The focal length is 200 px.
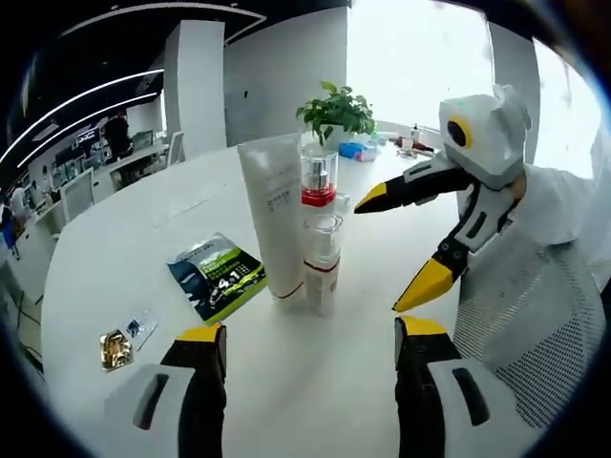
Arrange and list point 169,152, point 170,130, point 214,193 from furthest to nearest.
point 170,130 → point 169,152 → point 214,193

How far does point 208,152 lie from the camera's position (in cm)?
263.5

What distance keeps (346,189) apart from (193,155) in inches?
109.90

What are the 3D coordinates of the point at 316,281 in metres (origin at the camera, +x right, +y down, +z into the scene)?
(0.007, 0.050, 0.187)

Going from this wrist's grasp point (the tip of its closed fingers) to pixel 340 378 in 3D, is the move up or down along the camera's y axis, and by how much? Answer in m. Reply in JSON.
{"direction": "down", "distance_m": 0.097}

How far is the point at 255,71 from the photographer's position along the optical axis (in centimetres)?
251.1

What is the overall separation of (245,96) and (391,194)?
3.688 metres

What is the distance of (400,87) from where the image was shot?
1.733 metres

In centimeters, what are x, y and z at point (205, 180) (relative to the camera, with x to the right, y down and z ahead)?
(-34.4, -16.1, 59.9)

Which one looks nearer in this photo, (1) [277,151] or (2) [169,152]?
(1) [277,151]

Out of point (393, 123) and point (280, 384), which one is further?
point (393, 123)

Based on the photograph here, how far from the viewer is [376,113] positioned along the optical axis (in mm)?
2069

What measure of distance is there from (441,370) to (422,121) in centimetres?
249.9

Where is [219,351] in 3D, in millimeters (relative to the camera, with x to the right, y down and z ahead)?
(-44, 60, 78)

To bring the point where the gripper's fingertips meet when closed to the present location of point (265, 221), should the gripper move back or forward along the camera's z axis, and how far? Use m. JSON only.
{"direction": "forward", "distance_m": 0.028}

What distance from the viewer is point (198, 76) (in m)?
1.903

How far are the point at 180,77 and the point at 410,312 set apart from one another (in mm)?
3209

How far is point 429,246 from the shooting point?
327mm

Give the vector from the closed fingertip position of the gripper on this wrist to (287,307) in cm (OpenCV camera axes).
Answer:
(-2.2, 4.1, 9.8)

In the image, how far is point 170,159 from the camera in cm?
143.6

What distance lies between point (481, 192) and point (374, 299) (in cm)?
18.1

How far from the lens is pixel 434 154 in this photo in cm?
112.9

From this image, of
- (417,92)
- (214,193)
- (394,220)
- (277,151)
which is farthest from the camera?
(417,92)

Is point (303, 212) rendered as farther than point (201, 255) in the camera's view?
No

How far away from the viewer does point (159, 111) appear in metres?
3.541

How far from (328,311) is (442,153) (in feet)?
0.723

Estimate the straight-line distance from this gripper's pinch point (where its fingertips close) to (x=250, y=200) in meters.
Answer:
0.083
